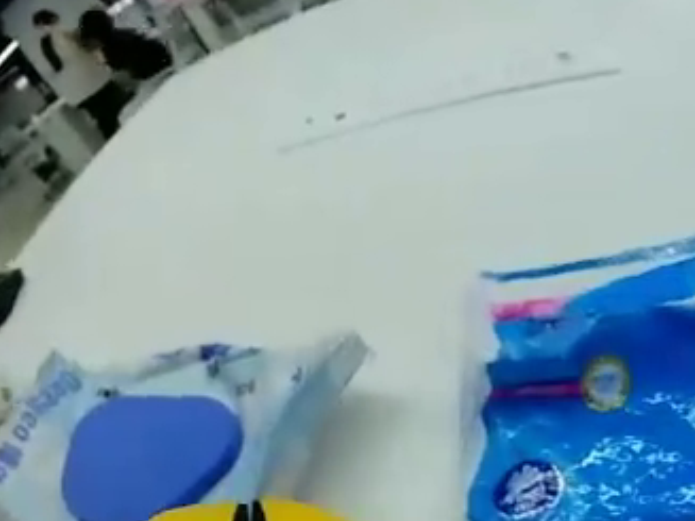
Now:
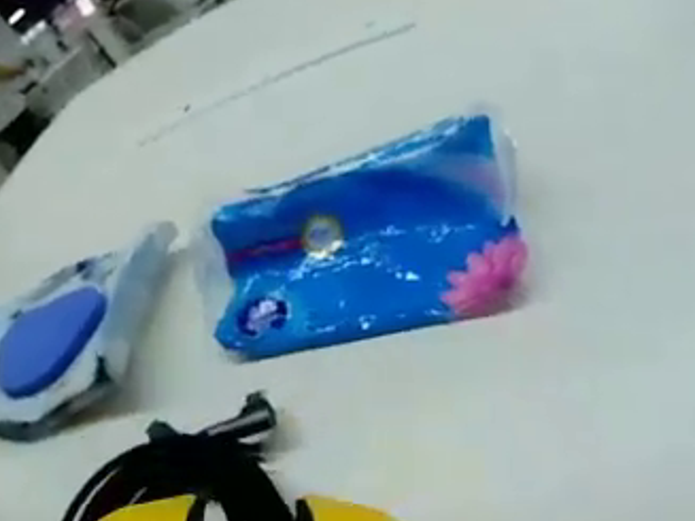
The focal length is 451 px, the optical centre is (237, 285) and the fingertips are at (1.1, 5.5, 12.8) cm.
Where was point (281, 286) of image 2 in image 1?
[551, 446]
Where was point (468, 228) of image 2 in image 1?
out of view
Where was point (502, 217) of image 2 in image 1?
out of view
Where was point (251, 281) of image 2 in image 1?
[513, 434]
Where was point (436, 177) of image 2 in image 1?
out of view
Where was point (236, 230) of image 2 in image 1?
[511, 364]
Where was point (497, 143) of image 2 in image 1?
out of view
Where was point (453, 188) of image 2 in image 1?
out of view
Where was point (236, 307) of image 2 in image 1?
[494, 470]
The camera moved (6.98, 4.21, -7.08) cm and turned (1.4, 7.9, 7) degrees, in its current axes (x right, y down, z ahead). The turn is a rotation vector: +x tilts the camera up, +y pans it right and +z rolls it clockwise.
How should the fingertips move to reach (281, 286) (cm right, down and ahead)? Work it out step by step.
Match in image 1: (551, 446)
Lens distortion: too large to triangulate
Depth by eye ≈ 19.3 cm
Right of the camera = (x - centre x) * depth / focal length = (281 - 237) * 19.3 / 451 = 1.9 cm
Down from the camera = (y - centre y) * depth / focal length = (286 - 285) * 19.3 / 451 = 0.0 cm
From the fingertips = (right, down, depth) - fingertips = (1.9, 0.0, 19.3) - (1.1, 5.5, 12.8) = (0.8, -5.5, 6.5) cm
Between the fingers? no
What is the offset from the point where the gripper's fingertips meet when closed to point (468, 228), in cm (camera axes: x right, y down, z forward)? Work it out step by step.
Match in image 1: out of view, so can't triangulate
Depth by eye ≈ 15.8 cm
Right of the camera ≈ 9.0 cm
Down from the camera ≈ -2.2 cm
From the fingertips = (right, down, depth) - fingertips = (9.0, -2.2, 15.8) - (1.1, 5.5, 12.8) = (7.9, -7.7, 3.0) cm
Between the fingers? no
